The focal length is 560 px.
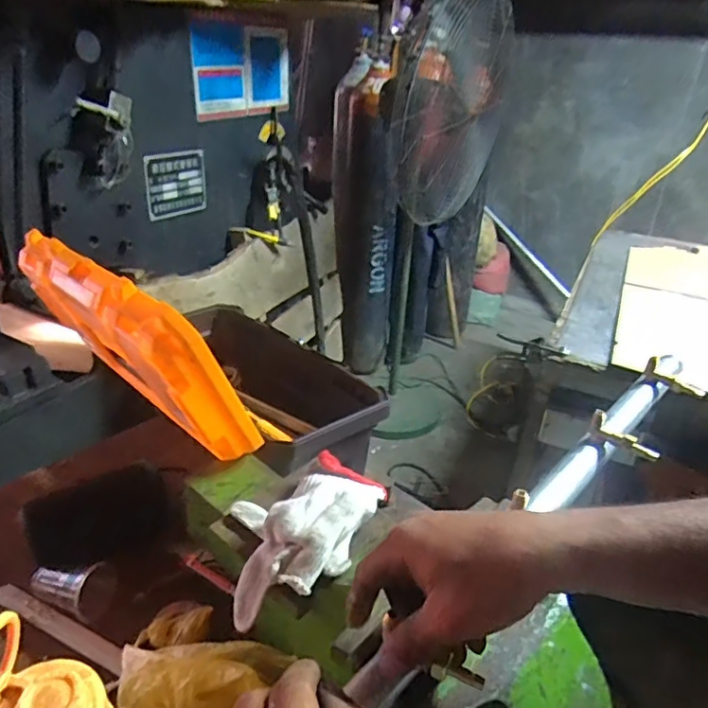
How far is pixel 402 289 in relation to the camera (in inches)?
96.81

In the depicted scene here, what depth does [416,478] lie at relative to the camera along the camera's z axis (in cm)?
197.0

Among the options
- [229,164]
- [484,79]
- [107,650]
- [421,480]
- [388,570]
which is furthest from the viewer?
[484,79]

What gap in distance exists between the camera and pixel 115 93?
1.057 meters

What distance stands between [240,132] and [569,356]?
39.52 inches

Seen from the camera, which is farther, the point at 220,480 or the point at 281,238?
the point at 281,238

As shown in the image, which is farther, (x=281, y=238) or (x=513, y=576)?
(x=281, y=238)

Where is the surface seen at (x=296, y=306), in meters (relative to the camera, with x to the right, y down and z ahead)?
(-0.184, -0.152, 1.791)

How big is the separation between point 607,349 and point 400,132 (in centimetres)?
80.4

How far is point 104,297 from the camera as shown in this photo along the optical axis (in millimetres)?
573

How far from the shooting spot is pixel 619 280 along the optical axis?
1821 mm

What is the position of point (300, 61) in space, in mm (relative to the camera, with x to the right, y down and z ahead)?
(-236, -1282, 2485)

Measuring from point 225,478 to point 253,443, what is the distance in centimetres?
4.8

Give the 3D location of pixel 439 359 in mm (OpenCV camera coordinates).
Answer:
(412, 27, 2706)

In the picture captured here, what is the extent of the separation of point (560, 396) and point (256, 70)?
1.128 m

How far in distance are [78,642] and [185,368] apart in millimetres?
331

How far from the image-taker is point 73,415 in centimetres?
133.3

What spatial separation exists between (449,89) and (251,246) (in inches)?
27.96

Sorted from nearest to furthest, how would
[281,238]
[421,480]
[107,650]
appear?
1. [107,650]
2. [281,238]
3. [421,480]

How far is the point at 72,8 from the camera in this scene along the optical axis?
0.977 m

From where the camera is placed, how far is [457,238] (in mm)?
2744

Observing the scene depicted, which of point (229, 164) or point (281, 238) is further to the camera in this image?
point (281, 238)

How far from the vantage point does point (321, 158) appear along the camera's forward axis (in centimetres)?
270.3
